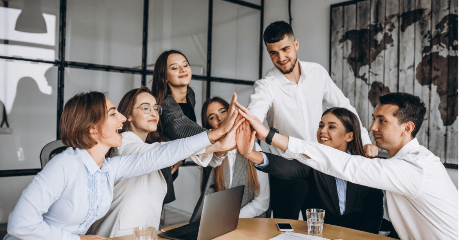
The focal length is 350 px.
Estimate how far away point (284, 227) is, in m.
1.573
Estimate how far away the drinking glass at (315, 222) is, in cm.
151.9
